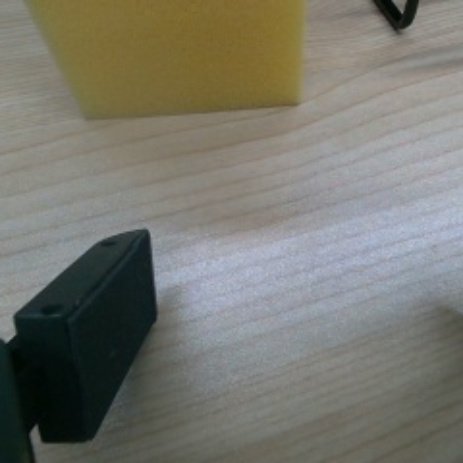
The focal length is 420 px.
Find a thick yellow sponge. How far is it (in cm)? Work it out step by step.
Location: (157, 56)
Edge pixels: (54, 58), (301, 58)
Size in pixels = 301 − 54 = 247 px
True size ≈ 6.7 cm
Depth = focal length × true size / size in pixels = 420 × 6.7 / 247 = 11.4 cm
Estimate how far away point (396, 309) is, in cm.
10.4
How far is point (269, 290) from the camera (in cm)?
10.6
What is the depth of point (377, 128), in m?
0.132
